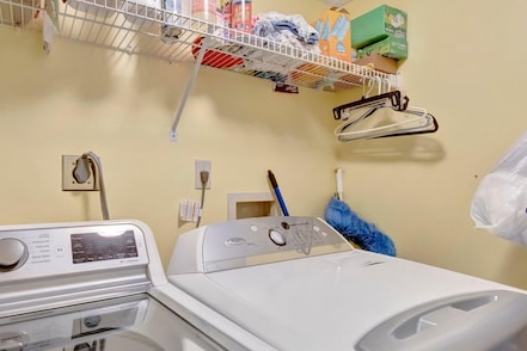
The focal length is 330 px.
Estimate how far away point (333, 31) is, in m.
1.429
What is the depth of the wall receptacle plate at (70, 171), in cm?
112.8
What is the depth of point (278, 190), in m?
1.529
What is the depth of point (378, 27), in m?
1.462
